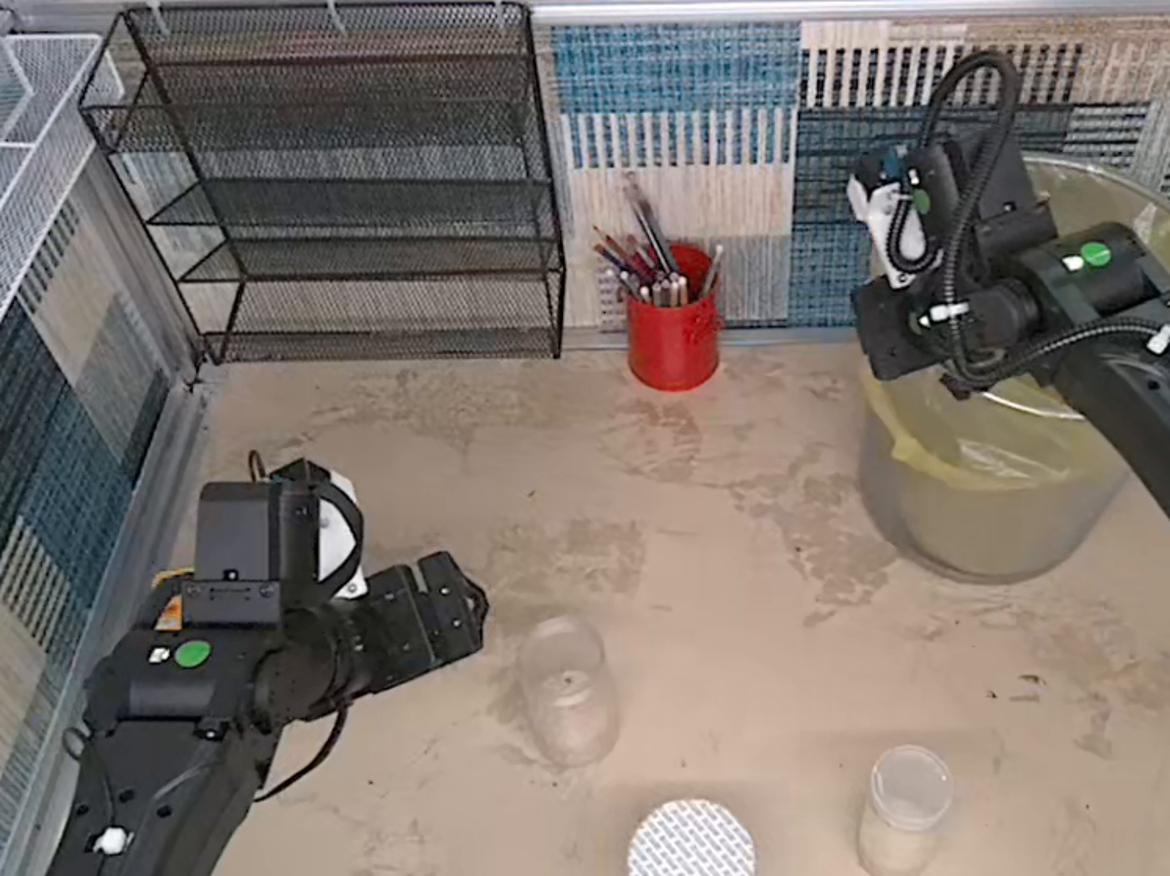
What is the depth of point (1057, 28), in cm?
101.6
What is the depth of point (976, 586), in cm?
104.7
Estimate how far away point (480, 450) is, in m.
1.143
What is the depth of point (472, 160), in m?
1.113
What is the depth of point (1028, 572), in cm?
103.7
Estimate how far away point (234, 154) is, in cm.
109.8
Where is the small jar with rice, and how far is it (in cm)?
(901, 837), 84.9 cm
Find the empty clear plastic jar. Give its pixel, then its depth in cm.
(574, 716), 91.6 cm
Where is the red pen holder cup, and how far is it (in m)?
(672, 345), 1.160 m
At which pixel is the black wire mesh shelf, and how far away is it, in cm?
(334, 182), 112.4 cm
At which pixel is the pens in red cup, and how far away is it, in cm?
(640, 268), 114.2 cm
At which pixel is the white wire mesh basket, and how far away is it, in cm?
(29, 115), 93.7 cm
